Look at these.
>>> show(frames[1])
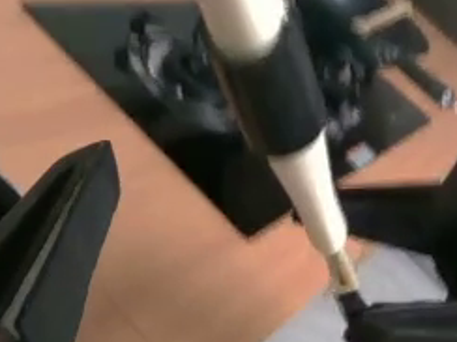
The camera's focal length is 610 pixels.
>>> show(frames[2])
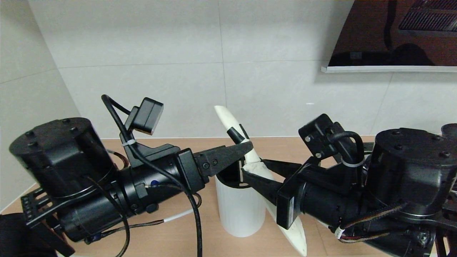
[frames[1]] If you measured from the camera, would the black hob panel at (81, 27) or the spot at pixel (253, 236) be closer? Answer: the spot at pixel (253, 236)
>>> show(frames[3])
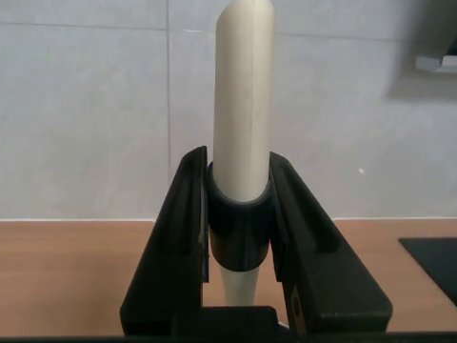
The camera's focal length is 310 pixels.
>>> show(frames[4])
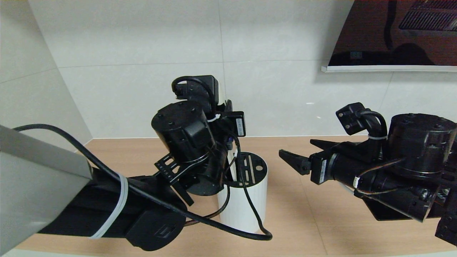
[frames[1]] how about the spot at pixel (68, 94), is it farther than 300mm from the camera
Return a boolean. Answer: true
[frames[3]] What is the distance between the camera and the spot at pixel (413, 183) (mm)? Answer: approximately 781mm
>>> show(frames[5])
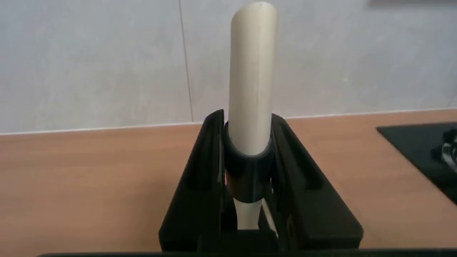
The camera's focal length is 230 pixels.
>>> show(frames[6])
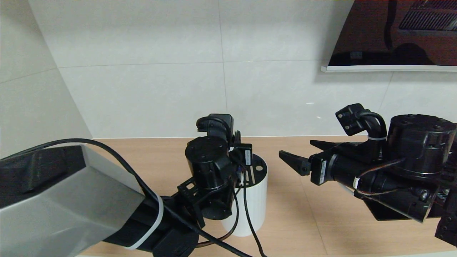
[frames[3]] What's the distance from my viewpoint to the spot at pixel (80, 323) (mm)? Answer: approximately 444mm
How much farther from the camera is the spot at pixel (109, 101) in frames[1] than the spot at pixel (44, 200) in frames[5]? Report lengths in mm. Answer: 324mm
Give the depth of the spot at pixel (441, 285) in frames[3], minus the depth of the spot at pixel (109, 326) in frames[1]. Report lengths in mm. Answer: 111mm
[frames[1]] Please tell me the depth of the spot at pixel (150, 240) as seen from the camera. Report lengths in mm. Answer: approximately 617mm
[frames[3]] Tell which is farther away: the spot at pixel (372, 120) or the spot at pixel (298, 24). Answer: the spot at pixel (372, 120)
